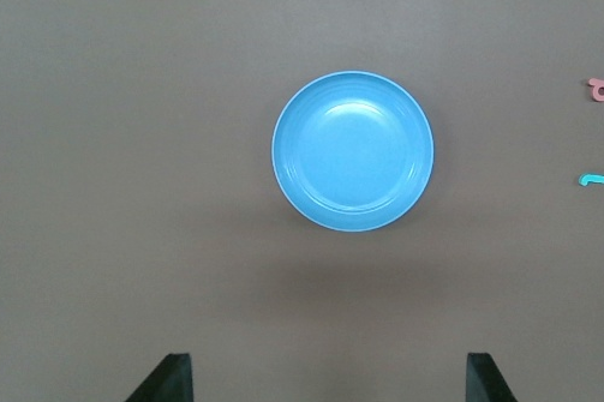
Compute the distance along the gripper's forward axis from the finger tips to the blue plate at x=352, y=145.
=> 43.0 centimeters.
